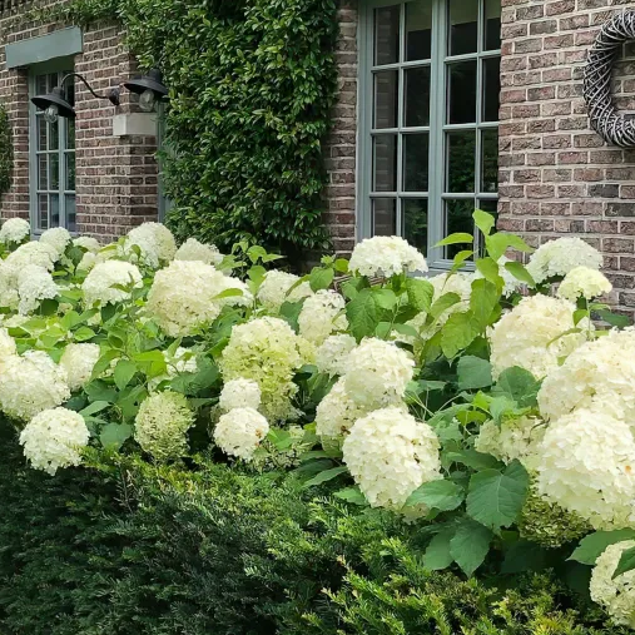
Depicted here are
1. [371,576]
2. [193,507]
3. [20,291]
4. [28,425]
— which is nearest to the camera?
[371,576]

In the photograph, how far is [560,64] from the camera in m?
6.71

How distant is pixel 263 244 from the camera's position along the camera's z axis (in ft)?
29.3

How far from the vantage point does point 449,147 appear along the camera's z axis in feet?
25.5

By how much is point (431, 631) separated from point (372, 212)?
562 centimetres

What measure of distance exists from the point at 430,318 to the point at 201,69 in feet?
17.9

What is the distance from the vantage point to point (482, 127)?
748cm

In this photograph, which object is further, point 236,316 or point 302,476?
point 236,316

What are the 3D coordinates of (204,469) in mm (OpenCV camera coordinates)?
(-340, 457, 4297)

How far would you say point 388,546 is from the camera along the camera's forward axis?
316 cm

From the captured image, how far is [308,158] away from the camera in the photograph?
28.3 feet

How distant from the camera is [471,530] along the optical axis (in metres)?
3.09

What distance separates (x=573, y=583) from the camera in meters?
3.05

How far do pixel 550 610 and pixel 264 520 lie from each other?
920mm

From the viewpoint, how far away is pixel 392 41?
833cm

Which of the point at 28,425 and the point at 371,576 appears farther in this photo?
the point at 28,425

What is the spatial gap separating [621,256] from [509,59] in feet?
4.06

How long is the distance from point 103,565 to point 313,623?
1.41 meters

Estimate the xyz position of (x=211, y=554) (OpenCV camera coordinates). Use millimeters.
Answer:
(-280, 623, 3753)

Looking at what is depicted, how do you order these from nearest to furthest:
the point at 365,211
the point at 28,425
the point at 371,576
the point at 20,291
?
the point at 371,576 < the point at 28,425 < the point at 20,291 < the point at 365,211

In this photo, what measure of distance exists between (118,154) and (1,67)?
325 centimetres

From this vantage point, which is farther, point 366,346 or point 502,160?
point 502,160

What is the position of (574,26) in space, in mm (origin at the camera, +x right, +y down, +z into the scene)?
(1189, -1345, 6627)
